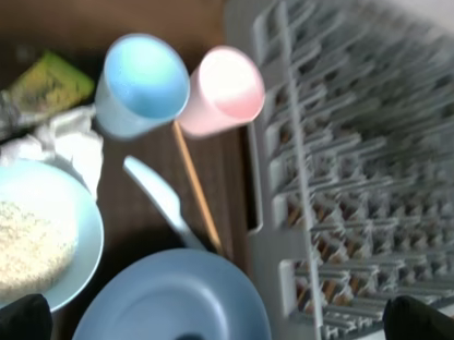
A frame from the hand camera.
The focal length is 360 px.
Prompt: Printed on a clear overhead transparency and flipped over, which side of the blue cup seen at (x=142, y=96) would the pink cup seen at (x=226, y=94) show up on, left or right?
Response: left

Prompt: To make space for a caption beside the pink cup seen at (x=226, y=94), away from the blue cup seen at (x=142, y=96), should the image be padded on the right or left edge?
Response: right

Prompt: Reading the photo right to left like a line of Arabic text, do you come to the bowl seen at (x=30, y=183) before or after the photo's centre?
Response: after

